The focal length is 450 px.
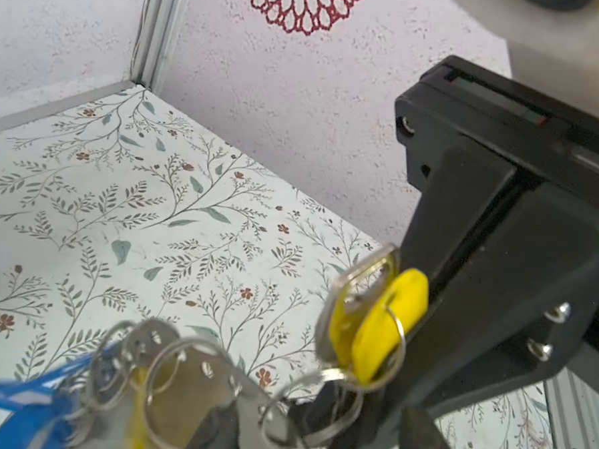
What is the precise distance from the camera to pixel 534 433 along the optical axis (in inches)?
20.85

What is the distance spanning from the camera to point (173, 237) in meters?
0.51

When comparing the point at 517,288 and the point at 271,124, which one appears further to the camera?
the point at 271,124

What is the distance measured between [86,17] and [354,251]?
1.544 feet

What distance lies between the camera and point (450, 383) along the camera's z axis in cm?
12.7

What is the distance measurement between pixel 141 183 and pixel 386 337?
501 mm

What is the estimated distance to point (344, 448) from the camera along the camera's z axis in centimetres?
11.0

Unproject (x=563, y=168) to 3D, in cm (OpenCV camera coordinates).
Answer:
(6.4, -1.3, 10.5)

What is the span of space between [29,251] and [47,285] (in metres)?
0.04

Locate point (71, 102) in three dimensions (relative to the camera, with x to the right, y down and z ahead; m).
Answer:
(-0.306, -0.157, 0.604)

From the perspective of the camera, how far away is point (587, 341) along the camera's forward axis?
0.423 feet

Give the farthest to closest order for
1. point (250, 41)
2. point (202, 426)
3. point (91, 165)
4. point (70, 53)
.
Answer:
point (250, 41)
point (70, 53)
point (91, 165)
point (202, 426)

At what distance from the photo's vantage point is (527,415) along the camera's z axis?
1.789ft

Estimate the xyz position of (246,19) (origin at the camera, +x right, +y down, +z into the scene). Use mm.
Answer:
(-83, -300, 670)

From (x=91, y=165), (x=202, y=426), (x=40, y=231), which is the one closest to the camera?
(x=202, y=426)

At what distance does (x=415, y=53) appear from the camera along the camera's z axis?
1.993 feet

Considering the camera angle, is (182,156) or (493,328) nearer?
(493,328)

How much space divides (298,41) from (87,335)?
46.9 cm

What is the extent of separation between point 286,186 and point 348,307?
587 mm

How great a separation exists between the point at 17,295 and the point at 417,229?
0.38 meters

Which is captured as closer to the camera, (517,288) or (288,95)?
(517,288)

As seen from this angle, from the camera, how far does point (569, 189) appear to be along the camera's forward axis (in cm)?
10.1

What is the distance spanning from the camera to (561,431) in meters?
0.55
